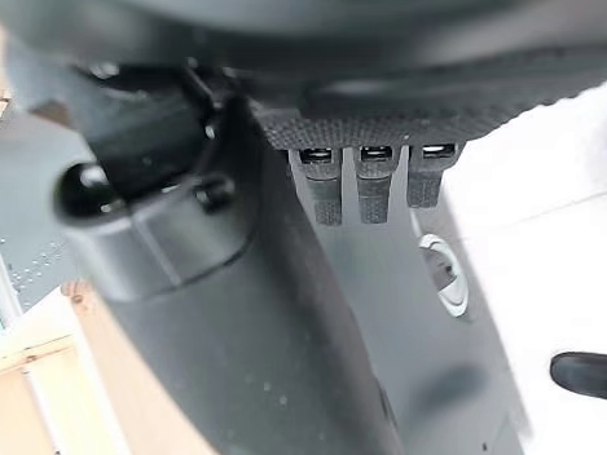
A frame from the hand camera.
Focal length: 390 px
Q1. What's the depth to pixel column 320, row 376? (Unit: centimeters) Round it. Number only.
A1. 8

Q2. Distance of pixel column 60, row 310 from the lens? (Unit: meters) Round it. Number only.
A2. 0.30

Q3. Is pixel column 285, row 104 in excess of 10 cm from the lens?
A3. Nope

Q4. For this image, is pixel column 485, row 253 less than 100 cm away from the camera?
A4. Yep

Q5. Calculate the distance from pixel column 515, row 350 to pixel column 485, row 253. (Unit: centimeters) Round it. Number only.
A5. 16

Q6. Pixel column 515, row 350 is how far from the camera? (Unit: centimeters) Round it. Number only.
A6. 60

